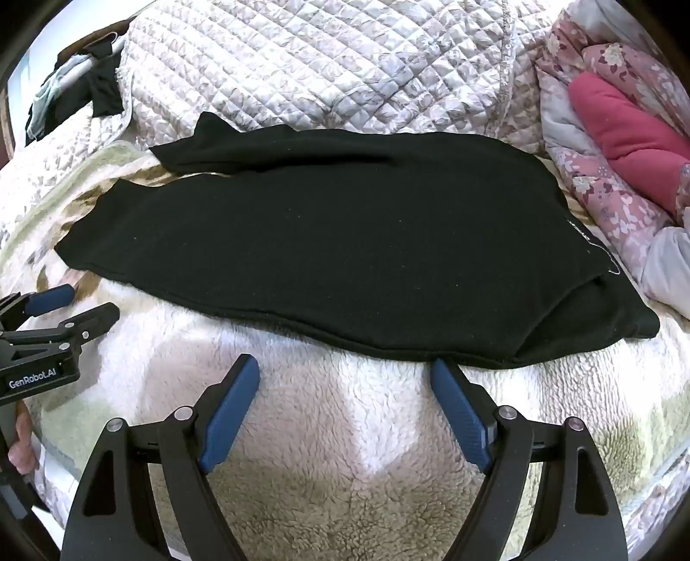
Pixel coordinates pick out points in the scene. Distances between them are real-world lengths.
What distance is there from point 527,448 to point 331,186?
20.5 centimetres

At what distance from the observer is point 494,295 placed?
0.382 ft

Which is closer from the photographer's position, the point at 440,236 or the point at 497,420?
the point at 497,420

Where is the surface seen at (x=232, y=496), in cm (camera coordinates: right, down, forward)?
(-4.3, 8.1, 7.4)

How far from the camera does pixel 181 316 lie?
0.130 metres

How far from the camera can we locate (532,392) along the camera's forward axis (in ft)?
0.331

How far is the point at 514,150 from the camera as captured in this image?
0.823 ft

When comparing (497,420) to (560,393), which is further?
(560,393)

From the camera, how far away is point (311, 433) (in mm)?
94

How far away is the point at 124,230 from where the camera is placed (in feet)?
0.635

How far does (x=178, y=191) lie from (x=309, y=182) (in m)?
0.156

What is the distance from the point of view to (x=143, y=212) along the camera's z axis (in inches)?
8.44

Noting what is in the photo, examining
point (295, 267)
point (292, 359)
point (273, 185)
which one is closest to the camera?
point (292, 359)

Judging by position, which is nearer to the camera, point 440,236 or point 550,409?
point 550,409

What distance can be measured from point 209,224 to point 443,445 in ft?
0.665

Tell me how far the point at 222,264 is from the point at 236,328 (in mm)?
45

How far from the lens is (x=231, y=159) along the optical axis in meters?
0.272

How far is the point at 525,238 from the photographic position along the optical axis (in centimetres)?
14.2

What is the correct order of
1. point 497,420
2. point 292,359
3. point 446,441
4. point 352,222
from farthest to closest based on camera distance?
1. point 352,222
2. point 292,359
3. point 446,441
4. point 497,420

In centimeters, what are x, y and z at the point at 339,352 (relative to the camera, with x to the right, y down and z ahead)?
(-0.2, 2.9, 11.9)

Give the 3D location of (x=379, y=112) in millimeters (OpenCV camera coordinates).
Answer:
(59, -288, 360)

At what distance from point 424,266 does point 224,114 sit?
472 millimetres

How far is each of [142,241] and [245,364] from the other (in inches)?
6.70
